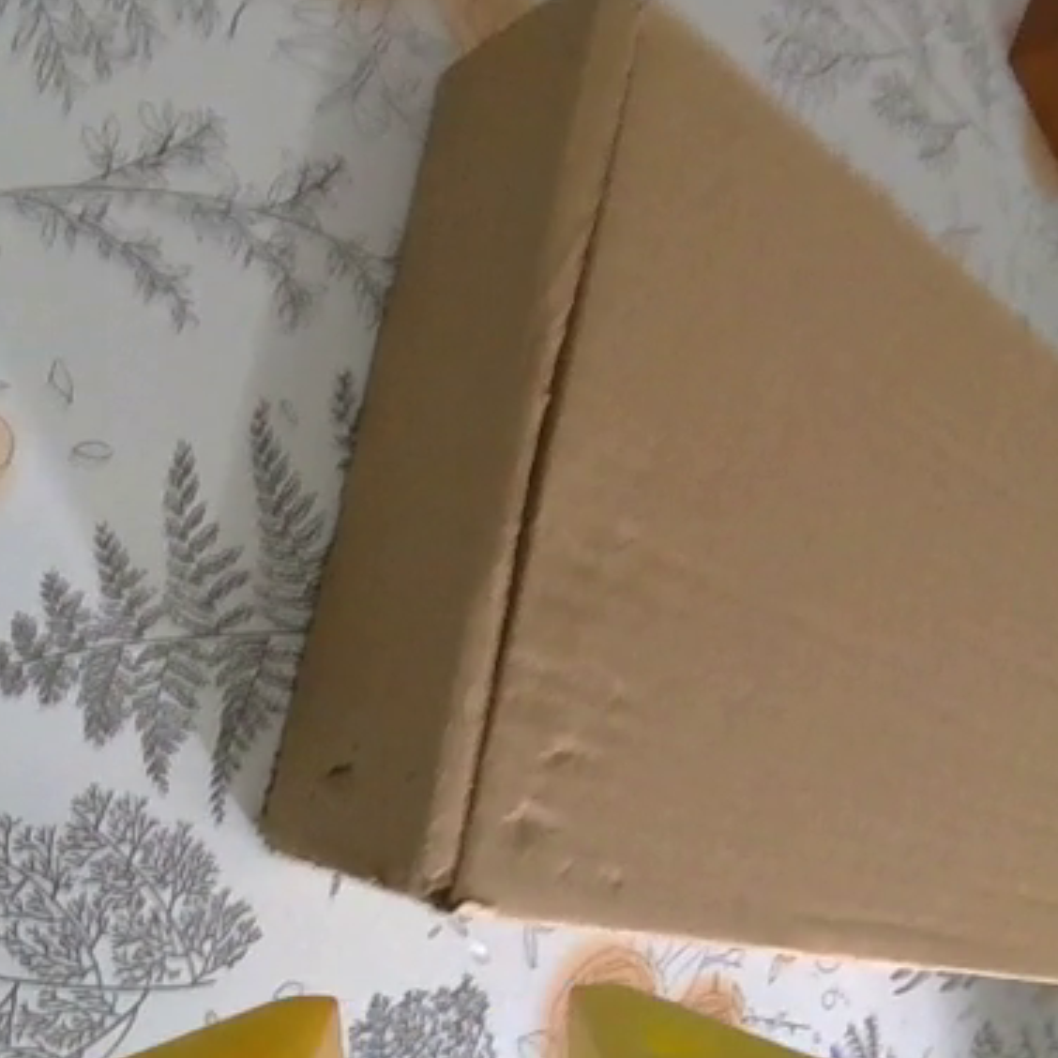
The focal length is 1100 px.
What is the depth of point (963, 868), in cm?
26.3
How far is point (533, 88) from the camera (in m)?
0.192
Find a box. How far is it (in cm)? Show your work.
Position in the image: (755, 612)
Opposite edges: (689, 932), (870, 186)
Apparent size = sqrt((870 - 689)**2 + (932 - 186)**2) = 768 px
Real size ~ 15.4 cm
Depth = focal length * real size / apparent size = 1100 * 15.4 / 768 = 22.1 cm
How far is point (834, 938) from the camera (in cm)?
23.2
